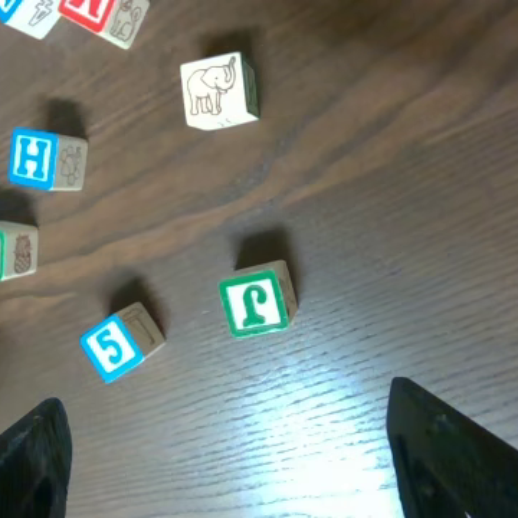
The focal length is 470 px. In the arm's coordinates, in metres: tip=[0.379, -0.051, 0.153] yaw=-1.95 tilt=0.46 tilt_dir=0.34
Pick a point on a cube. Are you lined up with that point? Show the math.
Cube: at (256, 292)
Where the gripper would land: (308, 296)
Gap right in the image ≈ -0.021 m
Gap up in the image ≈ 0.006 m
Image right, in the arm's axes = (cos(yaw), sin(yaw)) = (cos(-1.95), sin(-1.95)) = (-0.370, -0.929)
Image up, in the arm's axes = (-sin(yaw), cos(yaw)) = (0.929, -0.370)
Move = gap right · image right + gap up · image up = -0.021 · (-0.370, -0.929) + 0.006 · (0.929, -0.370) = (0.013, 0.017) m
New position = tip + move = (0.379, -0.051) + (0.013, 0.017) = (0.392, -0.034) m
Length of the move = √(0.013² + 0.017²) = 0.021 m
Lined up (within 0.02 m)? 0.021 ≥ 0.02, so no
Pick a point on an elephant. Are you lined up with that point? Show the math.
Elephant: at (212, 79)
Where the gripper would land: (308, 296)
Gap right in the image ≈ -0.043 m
Gap up in the image ≈ 0.107 m
Image right, in the arm's axes = (cos(yaw), sin(yaw)) = (cos(-1.95), sin(-1.95)) = (-0.370, -0.929)
Image up, in the arm's axes = (-sin(yaw), cos(yaw)) = (0.929, -0.370)
Move = gap right · image right + gap up · image up = -0.043 · (-0.370, -0.929) + 0.107 · (0.929, -0.370) = (0.115, 0.000) m
New position = tip + move = (0.379, -0.051) + (0.115, 0.000) = (0.494, -0.051) m
Length of the move = √(0.115² + 0.000²) = 0.115 m
Lined up (within 0.02 m)? 0.115 ≥ 0.02, so no
